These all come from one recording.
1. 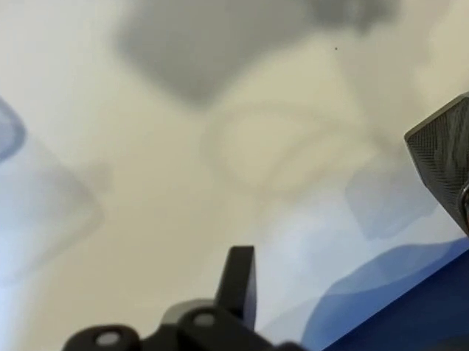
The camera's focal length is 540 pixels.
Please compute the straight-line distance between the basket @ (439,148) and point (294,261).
around 6.6 in
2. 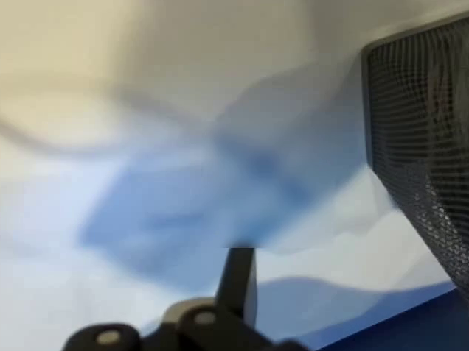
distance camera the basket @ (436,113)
around 7.1 in
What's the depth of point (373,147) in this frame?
around 9.9 in
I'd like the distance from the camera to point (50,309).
around 9.7 in
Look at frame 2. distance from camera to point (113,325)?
around 4.5 in
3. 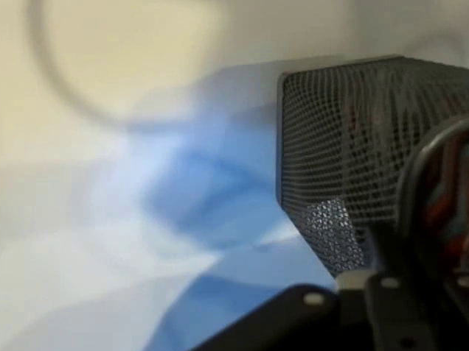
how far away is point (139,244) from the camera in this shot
around 11.9 in
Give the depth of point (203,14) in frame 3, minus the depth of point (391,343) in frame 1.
-11.4 in
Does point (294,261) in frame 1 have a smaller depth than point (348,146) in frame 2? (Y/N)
N
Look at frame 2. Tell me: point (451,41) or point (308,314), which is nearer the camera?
point (451,41)
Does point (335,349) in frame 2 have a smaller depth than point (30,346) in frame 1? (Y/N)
Y
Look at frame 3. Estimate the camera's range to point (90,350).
around 12.9 in
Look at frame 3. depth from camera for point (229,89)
around 10.7 in
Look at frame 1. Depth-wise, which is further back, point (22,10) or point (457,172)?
point (457,172)
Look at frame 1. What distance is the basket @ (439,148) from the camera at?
around 17.0 in
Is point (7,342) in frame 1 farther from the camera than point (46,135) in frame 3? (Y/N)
Y
